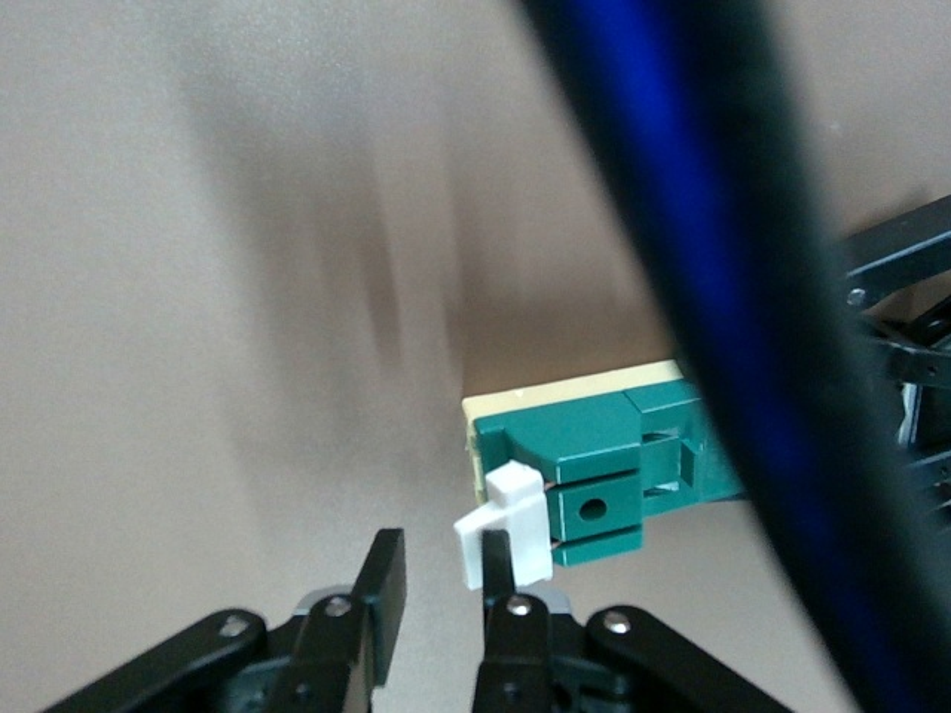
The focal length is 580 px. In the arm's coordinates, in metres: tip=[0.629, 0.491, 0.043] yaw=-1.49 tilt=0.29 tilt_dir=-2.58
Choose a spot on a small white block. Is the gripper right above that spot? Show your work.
Small white block: pixel (516, 508)
Spot straight below the gripper: (428, 471)
Error right in the picture ≈ 0.023 m
Error up in the picture ≈ 0.018 m (measured parallel to the ground, though from here the point appears below the landing spot)
Picture right, in the arm's axes = (cos(yaw), sin(yaw)) = (cos(-1.49), sin(-1.49)) = (0.081, -0.997)
Picture up, in the arm's axes = (-sin(yaw), cos(yaw)) = (0.997, 0.081)
Move = error right × picture right + error up × picture up = 0.023 × (0.081, -0.997) + 0.018 × (0.997, 0.081) = (0.020, -0.021) m
Goal = tip + move = (0.629, 0.491) + (0.020, -0.021) = (0.649, 0.470) m
Distance to move = √(0.020² + (-0.021)²) = 0.029 m
Lined up (within 0.02 m)? 0.029 ≥ 0.02, so no
